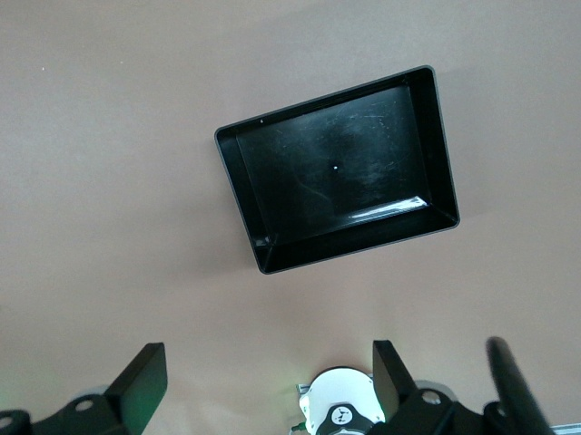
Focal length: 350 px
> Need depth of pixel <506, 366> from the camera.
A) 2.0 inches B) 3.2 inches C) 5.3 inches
C
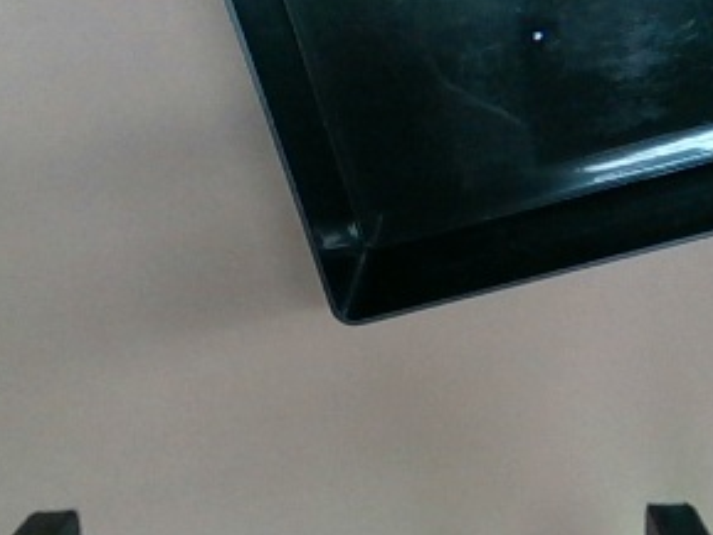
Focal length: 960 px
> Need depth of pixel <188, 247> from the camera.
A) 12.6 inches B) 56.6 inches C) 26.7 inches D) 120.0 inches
C
